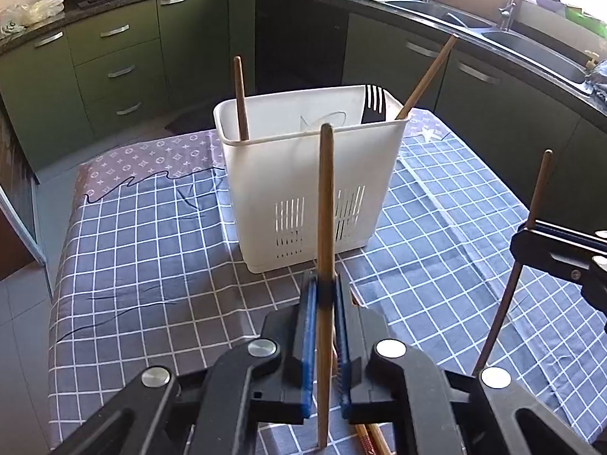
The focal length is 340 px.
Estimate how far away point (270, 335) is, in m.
0.089
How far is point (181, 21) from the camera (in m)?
1.431
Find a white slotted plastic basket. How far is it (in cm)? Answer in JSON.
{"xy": [272, 169], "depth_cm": 23.2}
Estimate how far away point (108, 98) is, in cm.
140.7
